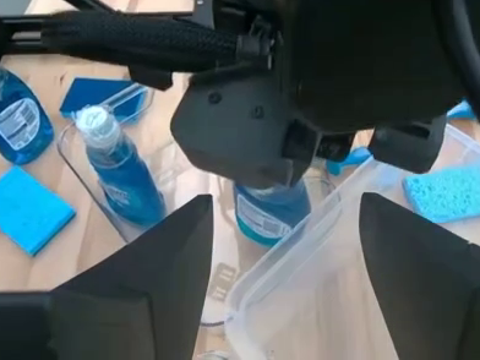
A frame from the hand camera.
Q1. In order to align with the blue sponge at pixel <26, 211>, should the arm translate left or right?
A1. Left

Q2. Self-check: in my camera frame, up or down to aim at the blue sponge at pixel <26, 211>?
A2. Down

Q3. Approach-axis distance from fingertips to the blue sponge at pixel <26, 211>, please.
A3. 29.5 centimetres

